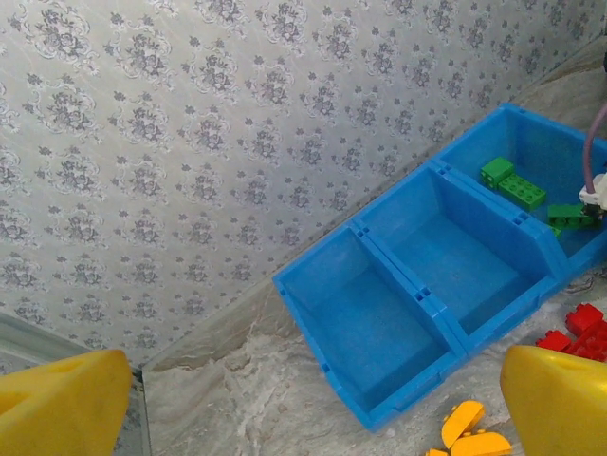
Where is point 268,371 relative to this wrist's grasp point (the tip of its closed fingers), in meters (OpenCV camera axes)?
(-0.066, 0.199, 0.516)

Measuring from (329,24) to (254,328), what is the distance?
1.664ft

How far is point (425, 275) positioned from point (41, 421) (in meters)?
0.570

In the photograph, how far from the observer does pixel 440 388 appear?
1.593ft

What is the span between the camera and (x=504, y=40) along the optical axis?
662mm

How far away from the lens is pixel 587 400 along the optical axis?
6.5cm

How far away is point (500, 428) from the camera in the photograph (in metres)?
0.433

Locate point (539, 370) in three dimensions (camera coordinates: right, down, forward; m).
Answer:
(0.049, 0.030, 0.078)

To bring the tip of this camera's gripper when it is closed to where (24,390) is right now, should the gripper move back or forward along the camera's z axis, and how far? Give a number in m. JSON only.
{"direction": "back", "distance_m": 0.023}

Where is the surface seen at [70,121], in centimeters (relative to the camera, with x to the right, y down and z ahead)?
(-29.5, -13.3, 45.8)

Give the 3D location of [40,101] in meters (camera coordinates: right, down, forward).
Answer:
(-0.316, -0.150, 0.433)

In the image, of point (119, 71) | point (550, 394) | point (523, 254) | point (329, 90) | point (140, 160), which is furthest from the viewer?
point (329, 90)

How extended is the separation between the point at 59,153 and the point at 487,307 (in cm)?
60.8

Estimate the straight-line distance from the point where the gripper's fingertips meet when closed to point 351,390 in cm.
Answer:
41.1

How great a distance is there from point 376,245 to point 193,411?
419 mm

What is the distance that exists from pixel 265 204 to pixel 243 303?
0.668 ft

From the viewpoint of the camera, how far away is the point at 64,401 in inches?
2.78

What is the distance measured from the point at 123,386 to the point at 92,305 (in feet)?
2.059

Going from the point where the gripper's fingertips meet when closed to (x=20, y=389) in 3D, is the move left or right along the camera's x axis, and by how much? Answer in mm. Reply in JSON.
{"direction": "left", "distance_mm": 56}

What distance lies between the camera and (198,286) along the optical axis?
0.696 metres

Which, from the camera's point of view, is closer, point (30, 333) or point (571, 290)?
point (571, 290)

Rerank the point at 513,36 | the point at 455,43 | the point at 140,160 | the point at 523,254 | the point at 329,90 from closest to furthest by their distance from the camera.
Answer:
the point at 523,254, the point at 140,160, the point at 329,90, the point at 455,43, the point at 513,36

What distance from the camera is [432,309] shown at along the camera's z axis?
0.436 meters

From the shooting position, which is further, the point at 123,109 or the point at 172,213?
the point at 172,213

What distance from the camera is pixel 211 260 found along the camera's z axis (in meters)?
0.674

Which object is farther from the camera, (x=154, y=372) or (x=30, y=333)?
(x=154, y=372)

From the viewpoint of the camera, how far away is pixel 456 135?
0.748 m
